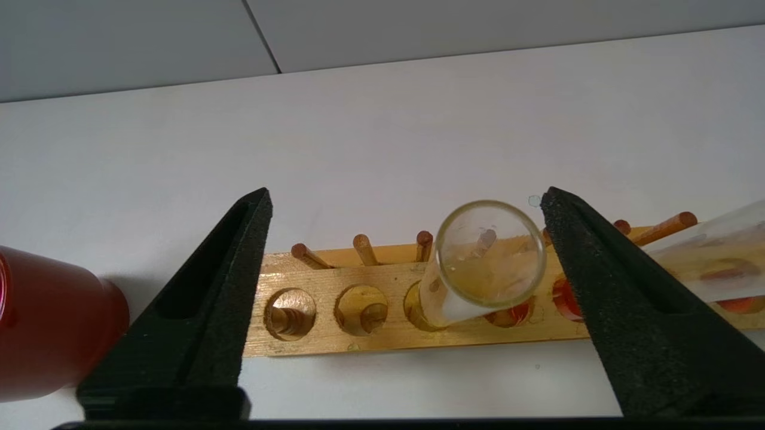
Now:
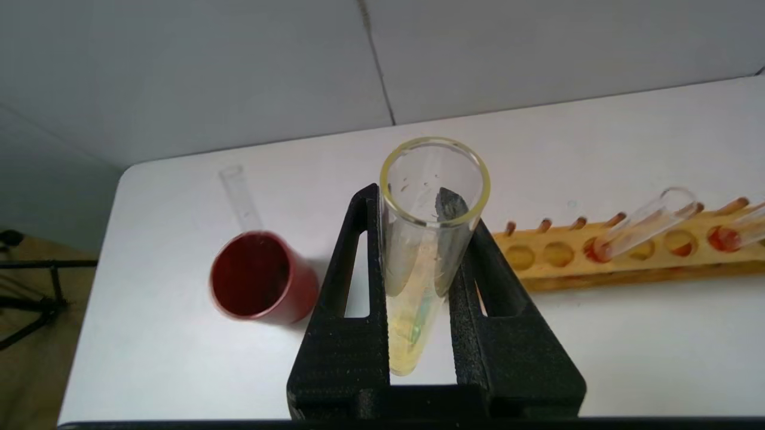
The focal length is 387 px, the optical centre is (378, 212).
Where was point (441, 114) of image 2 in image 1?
[350, 58]
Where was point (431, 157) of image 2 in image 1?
moved
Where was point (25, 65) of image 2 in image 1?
out of view
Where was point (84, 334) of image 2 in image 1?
out of view
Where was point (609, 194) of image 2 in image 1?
[591, 187]
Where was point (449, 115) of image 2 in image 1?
[362, 60]
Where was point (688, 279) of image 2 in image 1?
hidden
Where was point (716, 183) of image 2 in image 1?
[749, 175]
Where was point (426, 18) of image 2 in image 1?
out of view
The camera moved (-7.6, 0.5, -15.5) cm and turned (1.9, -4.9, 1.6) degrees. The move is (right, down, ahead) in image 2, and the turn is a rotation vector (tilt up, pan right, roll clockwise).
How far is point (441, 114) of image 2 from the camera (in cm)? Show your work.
Match in image 1: (350, 58)
Lens distortion: small
With the camera's turn undone = (350, 58) rotated by (-1.9, 4.9, -1.6) degrees = (379, 73)
Parallax in x = 379 - 441 = -62 px
Pixels from centre = 379 - 378 = 1 px
Depth = (focal length * move right - pixels from centre * move ahead) / parallax = (387 * (-7.6) - 1 * (-15.5)) / (-62) = (-2941.2 - (-15.5)) / (-62) = -2925.7 / (-62) = 47.2 cm
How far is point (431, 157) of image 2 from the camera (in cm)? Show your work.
Match in image 1: it moved, so can't triangulate
Depth by eye ~ 10.1 cm
